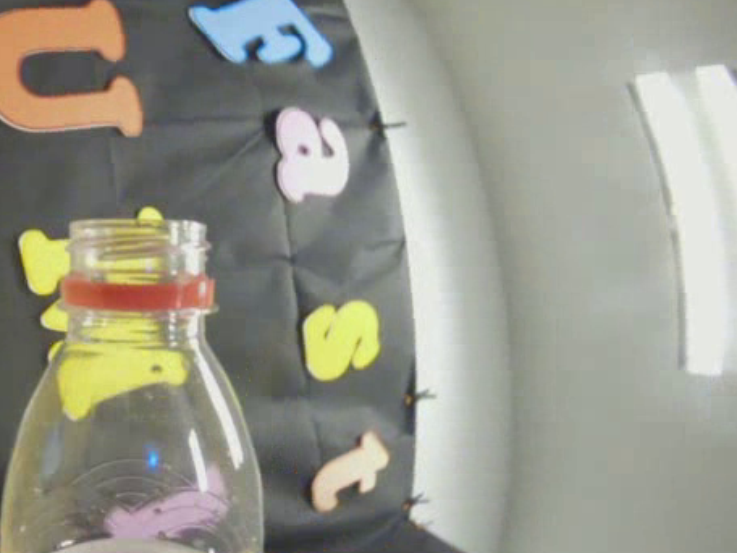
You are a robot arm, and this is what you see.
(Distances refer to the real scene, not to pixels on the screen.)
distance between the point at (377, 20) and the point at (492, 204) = 91 cm
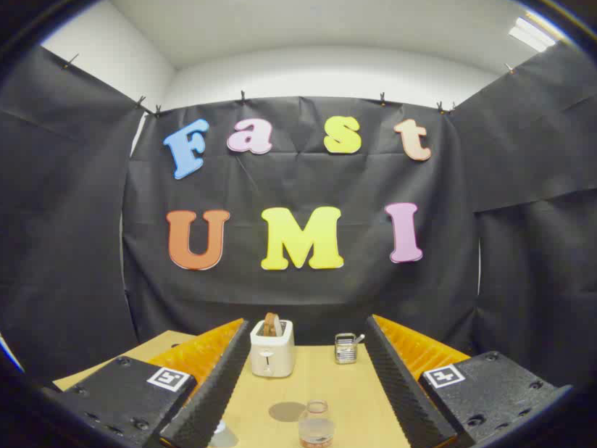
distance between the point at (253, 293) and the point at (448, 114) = 159 cm
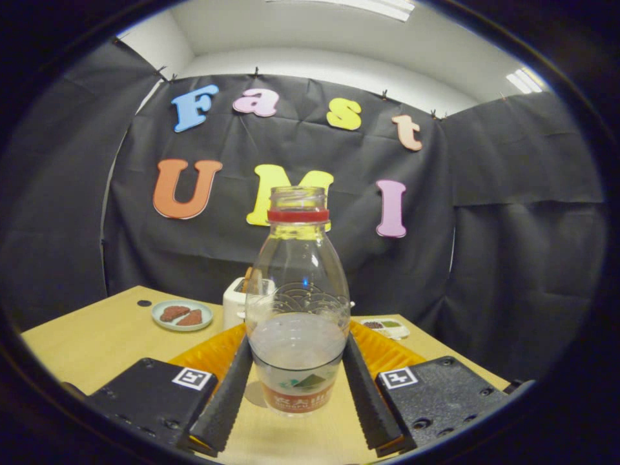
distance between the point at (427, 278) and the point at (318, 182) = 76 cm
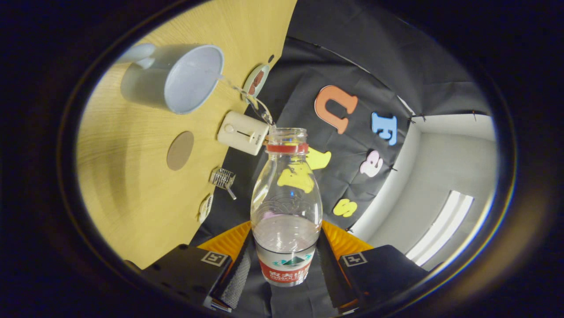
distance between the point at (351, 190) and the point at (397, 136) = 76 cm
